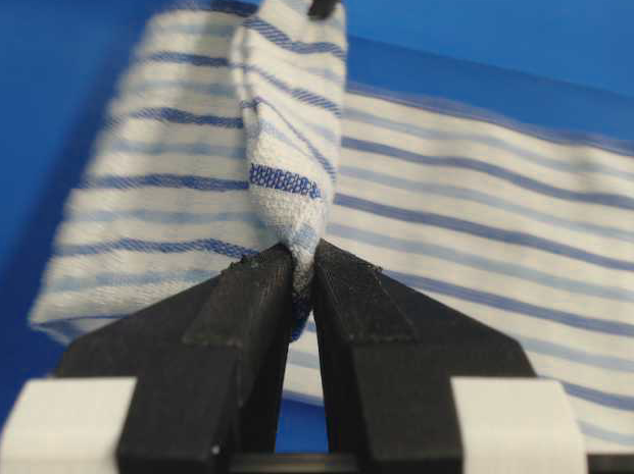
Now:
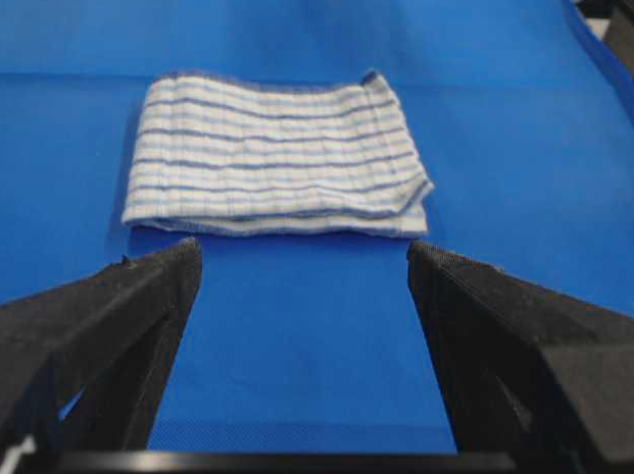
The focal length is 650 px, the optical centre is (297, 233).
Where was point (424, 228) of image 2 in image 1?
out of view
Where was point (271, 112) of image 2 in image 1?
[488, 158]
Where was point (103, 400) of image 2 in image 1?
on the gripper
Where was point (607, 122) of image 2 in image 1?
out of view
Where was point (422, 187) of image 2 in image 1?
out of view
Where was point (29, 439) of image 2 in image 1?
on the gripper
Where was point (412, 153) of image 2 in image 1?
out of view
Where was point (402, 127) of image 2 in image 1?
out of view
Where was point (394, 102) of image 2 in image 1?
out of view
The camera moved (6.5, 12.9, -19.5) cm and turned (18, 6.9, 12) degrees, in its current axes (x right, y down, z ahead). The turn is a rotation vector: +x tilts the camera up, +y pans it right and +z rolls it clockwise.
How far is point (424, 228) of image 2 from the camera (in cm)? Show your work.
In image 1: out of view, so can't triangulate
Depth by eye ≈ 40.1 cm
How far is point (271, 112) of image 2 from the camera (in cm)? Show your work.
In image 1: (488, 158)
Lens distortion: small
Corrected for the turn = (488, 158) rotated by (-18, -6.9, -12) degrees = (408, 333)
Shift in y = 333 − 112 = 221 px
Pixels from centre = 333 − 233 = 100 px
Depth = (focal length × move down − pixels from centre × move ahead) / shift = (650 × 12.9 − 100 × (-19.5)) / 221 = (8385 − (-1950)) / 221 = 10335 / 221 = 46.8 cm
